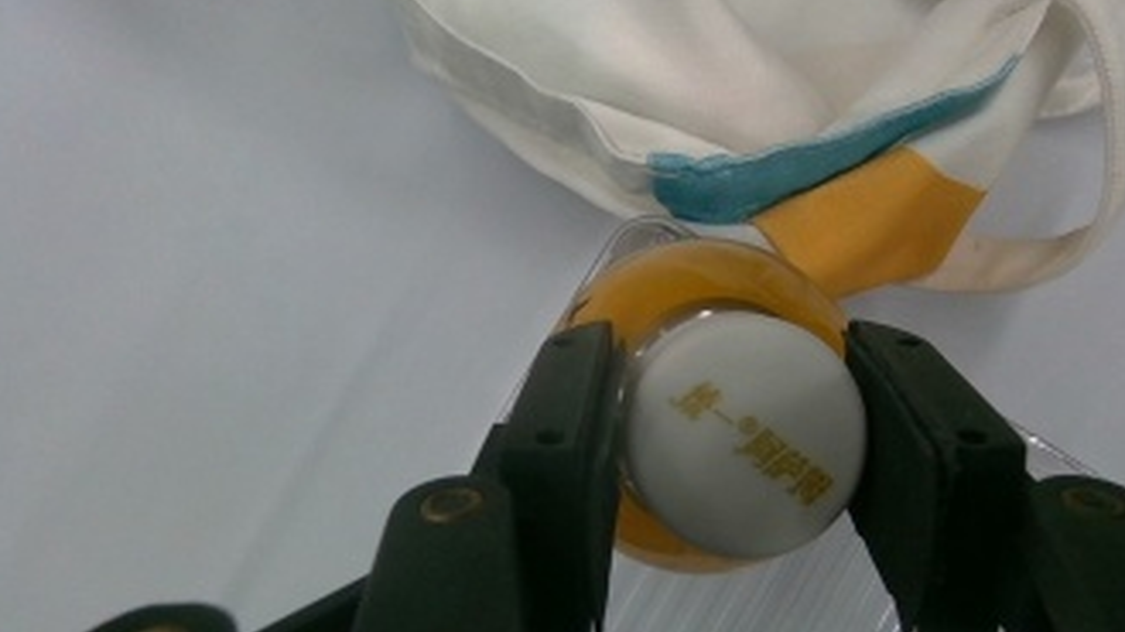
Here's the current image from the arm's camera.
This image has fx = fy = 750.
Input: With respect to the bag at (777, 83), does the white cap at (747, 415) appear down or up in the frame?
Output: down
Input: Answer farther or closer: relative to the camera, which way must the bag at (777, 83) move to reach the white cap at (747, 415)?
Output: closer
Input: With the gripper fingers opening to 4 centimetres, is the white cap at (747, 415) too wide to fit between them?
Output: no
